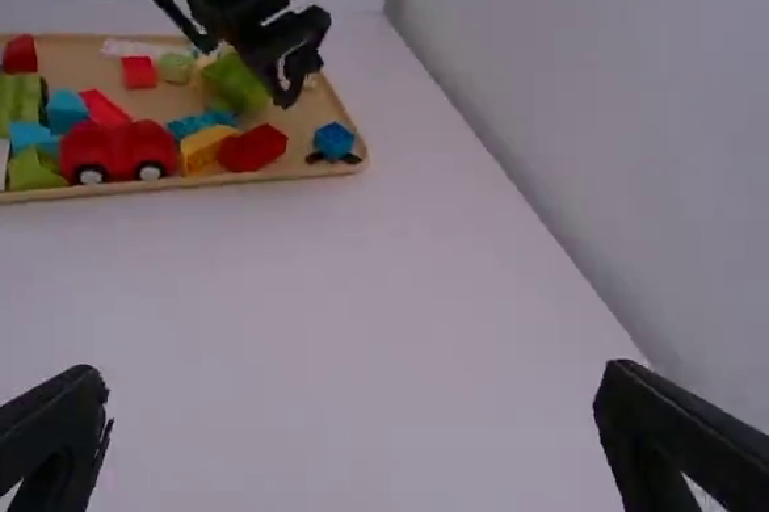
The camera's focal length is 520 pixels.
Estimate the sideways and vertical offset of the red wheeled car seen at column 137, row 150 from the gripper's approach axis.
0.189 meters left / 0.082 meters down.
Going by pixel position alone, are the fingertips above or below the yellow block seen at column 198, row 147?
Below.
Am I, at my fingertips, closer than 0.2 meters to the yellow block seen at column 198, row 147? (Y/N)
N.
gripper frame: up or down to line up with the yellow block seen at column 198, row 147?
Down.
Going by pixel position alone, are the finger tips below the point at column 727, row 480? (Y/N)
N.
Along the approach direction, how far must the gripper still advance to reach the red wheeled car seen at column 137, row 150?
0.354 meters.
